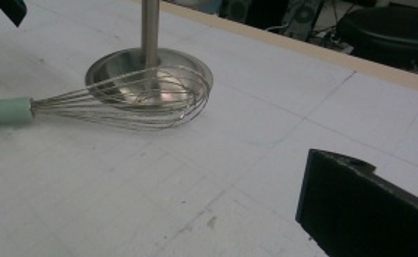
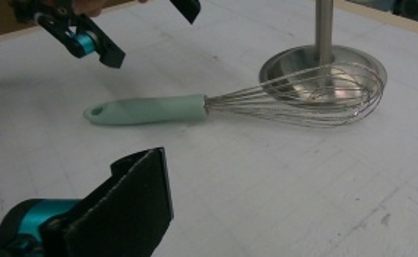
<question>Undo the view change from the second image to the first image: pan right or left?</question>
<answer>left</answer>
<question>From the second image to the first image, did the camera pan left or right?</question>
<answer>right</answer>
